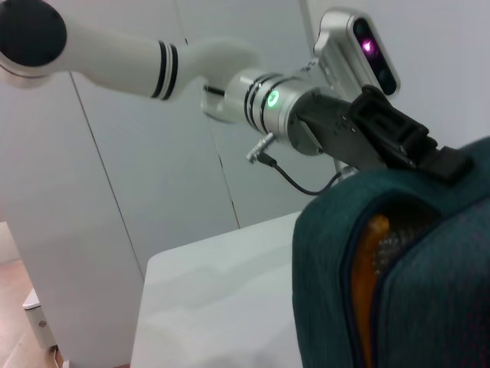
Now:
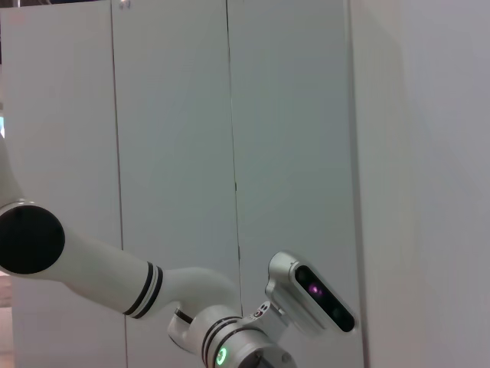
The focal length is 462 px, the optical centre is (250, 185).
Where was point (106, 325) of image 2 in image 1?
[96, 196]
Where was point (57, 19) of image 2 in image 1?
out of view
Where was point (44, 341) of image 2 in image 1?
[42, 223]
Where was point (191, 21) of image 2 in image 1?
out of view
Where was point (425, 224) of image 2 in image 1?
[375, 14]
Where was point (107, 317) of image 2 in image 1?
[95, 189]
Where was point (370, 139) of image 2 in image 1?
out of view
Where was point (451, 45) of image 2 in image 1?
out of view
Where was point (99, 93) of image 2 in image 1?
out of view
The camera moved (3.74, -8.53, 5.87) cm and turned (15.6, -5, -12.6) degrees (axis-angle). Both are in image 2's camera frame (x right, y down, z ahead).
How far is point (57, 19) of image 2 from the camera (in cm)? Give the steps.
In image 1: out of view, so can't triangulate
Depth ≈ 149.4 cm
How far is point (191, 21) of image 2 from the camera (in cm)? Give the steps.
In image 1: out of view, so can't triangulate
Depth ≈ 144.2 cm
